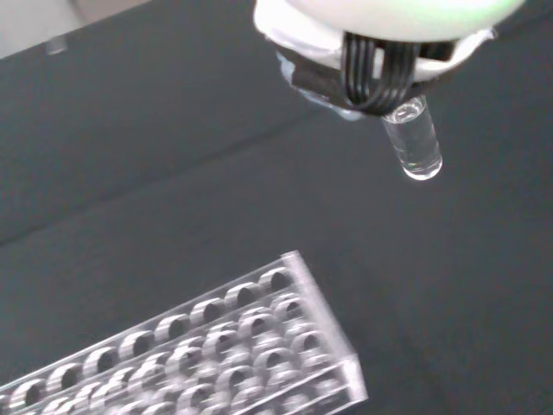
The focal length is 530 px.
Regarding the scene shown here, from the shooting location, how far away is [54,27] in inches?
30.32

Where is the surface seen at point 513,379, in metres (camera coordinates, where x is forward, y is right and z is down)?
(0.341, 0.150, 0.110)

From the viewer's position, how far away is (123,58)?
648mm

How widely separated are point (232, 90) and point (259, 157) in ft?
0.364

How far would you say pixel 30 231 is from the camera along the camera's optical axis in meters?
0.496

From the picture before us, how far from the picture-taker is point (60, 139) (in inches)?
22.53

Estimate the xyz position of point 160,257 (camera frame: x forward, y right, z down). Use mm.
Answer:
(452, -101, 42)

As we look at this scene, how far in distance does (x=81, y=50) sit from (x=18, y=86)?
0.290ft

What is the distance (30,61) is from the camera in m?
0.679

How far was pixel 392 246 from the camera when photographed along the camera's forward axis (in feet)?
1.368

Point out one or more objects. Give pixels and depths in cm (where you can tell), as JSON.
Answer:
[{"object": "tube", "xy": [416, 147]}, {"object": "rack", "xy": [259, 346], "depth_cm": 38.1}]

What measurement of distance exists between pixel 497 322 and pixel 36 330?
1.149 feet

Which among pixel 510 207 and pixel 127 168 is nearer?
pixel 510 207

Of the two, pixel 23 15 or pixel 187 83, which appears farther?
pixel 23 15

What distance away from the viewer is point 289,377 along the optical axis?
0.362 metres

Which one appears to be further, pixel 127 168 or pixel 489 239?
pixel 127 168

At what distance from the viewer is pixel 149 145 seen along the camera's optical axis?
54.2 centimetres

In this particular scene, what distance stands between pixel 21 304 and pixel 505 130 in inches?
17.44
